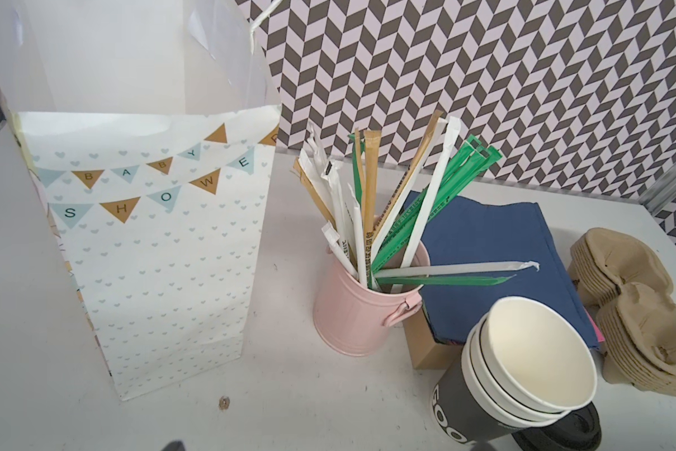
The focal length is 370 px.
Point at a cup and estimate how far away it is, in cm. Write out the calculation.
Position in the image: (355, 314)
Edges: (316, 298), (396, 324)
Size in pixels = sqrt((396 - 316)**2 + (324 - 298)**2) = 84 px
Physical size ~ 8.4 cm
Distance = focal length * physical size / size in pixels = 370 * 8.4 / 84 = 37.0 cm
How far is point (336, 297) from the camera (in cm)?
36.2
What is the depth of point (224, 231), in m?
0.240
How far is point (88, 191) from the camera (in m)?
0.177
